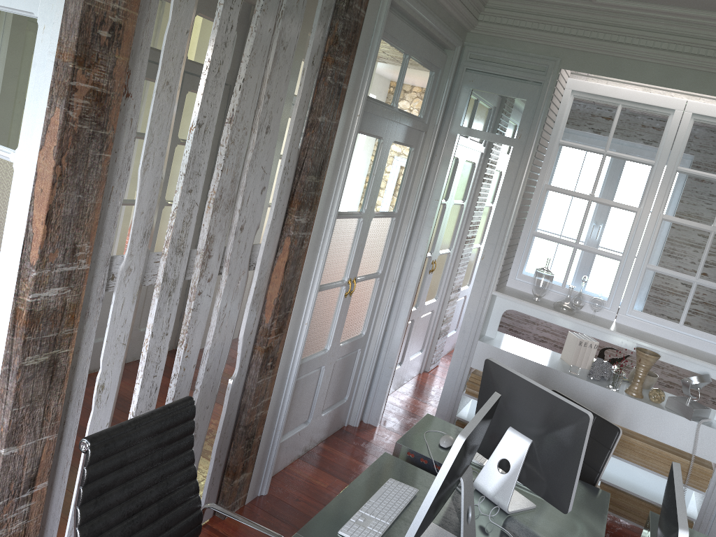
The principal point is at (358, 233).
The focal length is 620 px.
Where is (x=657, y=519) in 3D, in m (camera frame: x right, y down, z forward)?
(1.24, 1.18, 2.57)

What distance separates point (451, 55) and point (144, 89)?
249 cm

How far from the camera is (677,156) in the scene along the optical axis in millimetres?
3849

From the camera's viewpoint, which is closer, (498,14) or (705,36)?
(705,36)

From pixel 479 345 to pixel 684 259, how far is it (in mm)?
1388

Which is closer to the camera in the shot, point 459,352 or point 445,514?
point 445,514

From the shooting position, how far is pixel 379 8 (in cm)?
289

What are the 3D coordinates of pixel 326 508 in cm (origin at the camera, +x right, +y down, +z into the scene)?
(-11, 92, 206)

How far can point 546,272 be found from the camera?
4.00m

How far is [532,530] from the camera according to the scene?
2.25 metres

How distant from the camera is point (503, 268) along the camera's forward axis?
4.03 meters

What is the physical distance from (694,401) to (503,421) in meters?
1.94

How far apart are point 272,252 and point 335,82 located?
80 centimetres

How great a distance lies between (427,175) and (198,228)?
70.1 inches

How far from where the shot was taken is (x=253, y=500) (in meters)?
3.23

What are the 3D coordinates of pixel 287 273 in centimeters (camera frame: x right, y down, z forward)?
(-32, 18, 286)

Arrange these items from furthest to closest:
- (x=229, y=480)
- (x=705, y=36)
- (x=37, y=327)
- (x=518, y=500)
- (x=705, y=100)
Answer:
1. (x=705, y=100)
2. (x=705, y=36)
3. (x=229, y=480)
4. (x=518, y=500)
5. (x=37, y=327)

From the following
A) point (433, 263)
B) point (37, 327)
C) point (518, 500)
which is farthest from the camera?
point (433, 263)

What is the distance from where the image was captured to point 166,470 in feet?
6.18

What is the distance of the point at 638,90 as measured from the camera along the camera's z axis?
156 inches

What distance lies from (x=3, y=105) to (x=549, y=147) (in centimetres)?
324

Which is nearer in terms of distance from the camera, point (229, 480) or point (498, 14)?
point (229, 480)

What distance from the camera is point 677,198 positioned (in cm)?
388
